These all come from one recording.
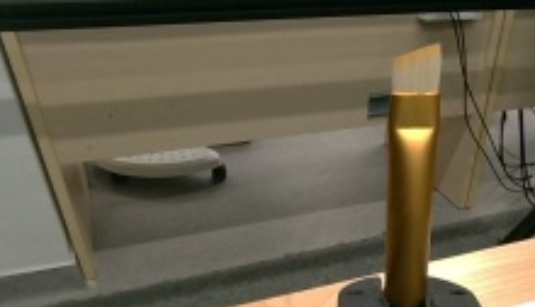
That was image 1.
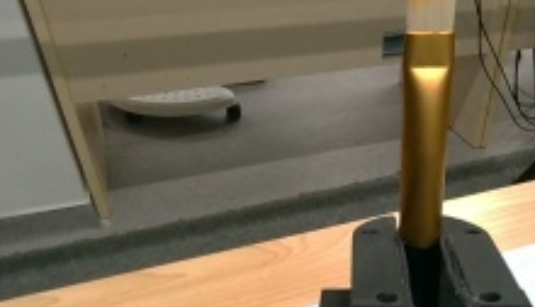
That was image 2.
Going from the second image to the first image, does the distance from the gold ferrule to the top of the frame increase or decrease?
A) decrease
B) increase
B) increase
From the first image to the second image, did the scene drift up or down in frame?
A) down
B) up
B) up
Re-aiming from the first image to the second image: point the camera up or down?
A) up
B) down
B) down
